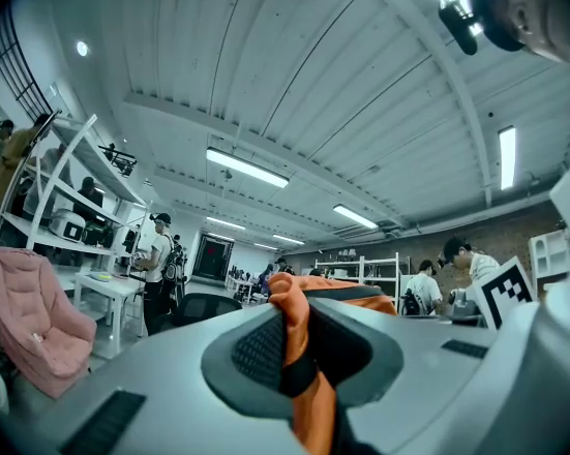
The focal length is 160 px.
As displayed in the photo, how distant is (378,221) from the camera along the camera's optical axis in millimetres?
3634

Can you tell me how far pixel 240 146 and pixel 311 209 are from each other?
2.240 meters

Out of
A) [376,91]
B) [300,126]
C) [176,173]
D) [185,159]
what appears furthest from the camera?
[176,173]

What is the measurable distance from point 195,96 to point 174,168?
2066mm

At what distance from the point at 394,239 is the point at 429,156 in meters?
2.674

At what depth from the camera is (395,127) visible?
1350 millimetres

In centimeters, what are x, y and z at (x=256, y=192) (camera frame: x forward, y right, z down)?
(347.5, -66.2, -78.7)

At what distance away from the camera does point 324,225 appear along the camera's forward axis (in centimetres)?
428.0

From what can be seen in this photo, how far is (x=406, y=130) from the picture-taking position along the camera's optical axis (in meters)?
1.333

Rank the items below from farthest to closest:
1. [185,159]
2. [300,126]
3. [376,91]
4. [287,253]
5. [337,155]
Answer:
[287,253], [185,159], [337,155], [300,126], [376,91]

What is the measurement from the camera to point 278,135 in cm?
188.4

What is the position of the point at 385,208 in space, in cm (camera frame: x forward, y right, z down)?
(290.4, 210.3, -39.6)

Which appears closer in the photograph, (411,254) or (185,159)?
(185,159)

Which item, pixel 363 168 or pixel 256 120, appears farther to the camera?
pixel 363 168

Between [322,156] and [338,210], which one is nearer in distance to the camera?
[322,156]

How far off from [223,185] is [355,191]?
2.780m

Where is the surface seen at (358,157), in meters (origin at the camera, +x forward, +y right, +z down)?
(1.947, 1.028, -0.986)

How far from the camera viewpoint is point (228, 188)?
350.1cm

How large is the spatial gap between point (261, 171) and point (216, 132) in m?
0.767

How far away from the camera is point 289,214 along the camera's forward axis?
405.9 centimetres

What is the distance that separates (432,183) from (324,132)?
2.051 m

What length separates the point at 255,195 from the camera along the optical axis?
3.631 metres

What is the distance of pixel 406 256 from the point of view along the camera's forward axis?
3246mm
